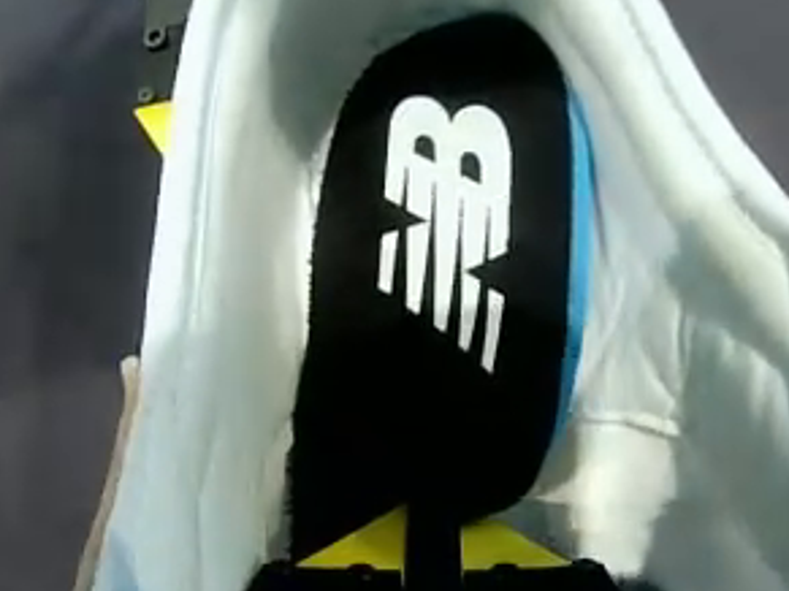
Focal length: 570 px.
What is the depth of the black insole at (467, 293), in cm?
11.9
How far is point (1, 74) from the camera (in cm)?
16.9
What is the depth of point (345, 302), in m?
0.120
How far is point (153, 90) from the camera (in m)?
0.102
